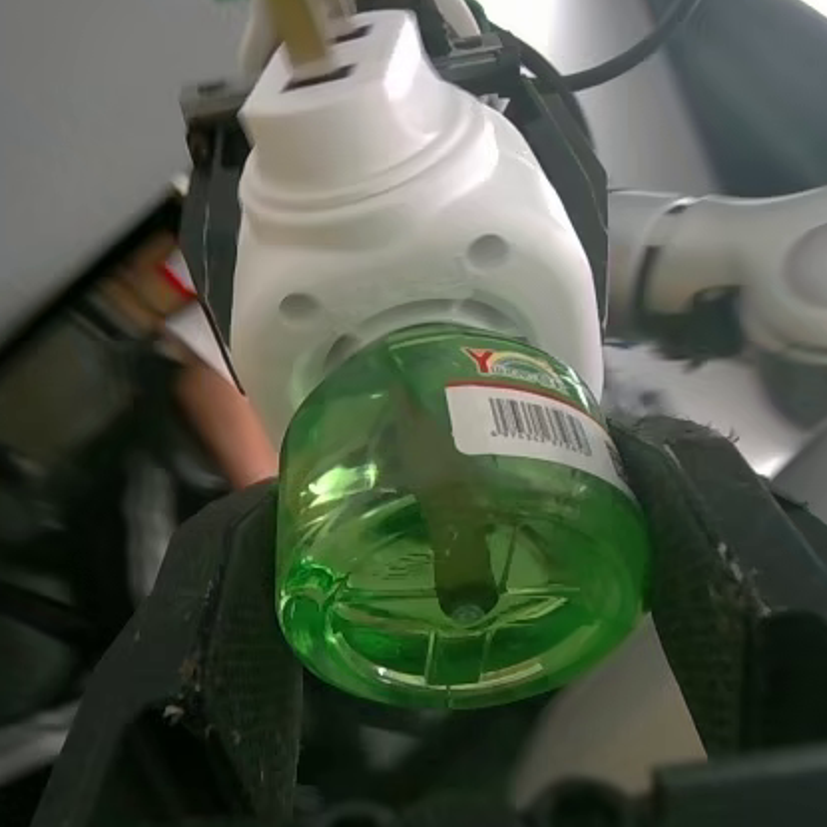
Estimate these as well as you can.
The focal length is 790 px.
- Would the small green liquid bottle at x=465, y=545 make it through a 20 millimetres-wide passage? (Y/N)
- N.
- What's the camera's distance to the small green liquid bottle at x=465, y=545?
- 8.2 centimetres, roughly.
